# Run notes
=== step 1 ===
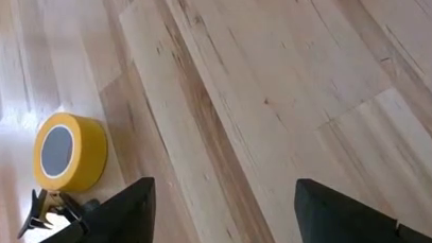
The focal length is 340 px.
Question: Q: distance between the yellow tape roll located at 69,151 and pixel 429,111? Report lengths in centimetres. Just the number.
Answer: 22

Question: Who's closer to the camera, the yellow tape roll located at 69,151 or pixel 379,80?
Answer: pixel 379,80

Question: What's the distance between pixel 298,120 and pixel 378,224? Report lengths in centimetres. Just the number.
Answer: 12

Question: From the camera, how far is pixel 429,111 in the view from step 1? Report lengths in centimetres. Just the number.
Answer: 16

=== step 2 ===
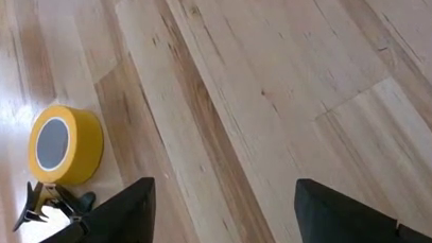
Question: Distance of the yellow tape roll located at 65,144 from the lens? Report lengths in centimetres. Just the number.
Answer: 25

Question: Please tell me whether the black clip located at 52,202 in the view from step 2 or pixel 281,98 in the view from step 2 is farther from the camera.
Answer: black clip located at 52,202 in the view from step 2

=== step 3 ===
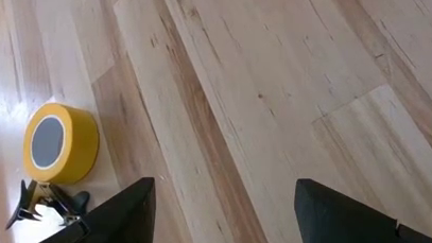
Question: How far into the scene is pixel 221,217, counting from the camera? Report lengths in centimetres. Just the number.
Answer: 20

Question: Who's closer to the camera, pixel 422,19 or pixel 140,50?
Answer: pixel 422,19

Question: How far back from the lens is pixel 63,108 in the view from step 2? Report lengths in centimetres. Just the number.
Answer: 25

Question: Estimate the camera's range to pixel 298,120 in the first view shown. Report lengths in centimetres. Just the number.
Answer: 19

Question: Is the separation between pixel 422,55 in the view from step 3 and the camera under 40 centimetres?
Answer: Yes.

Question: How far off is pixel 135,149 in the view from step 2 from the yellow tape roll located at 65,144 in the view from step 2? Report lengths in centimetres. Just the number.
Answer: 5

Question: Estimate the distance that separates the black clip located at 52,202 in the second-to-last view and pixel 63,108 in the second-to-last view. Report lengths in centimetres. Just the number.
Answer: 7

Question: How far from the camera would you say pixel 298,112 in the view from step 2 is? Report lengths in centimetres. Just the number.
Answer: 19

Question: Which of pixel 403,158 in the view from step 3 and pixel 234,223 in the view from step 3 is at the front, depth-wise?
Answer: pixel 403,158 in the view from step 3

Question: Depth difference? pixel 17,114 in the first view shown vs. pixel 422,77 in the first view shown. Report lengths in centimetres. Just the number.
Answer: 18

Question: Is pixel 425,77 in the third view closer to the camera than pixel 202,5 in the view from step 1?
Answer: Yes.

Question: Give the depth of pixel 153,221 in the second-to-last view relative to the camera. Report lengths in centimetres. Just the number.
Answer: 10

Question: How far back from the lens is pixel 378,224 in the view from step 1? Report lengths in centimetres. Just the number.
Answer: 7

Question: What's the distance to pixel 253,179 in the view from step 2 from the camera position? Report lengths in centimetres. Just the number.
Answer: 19

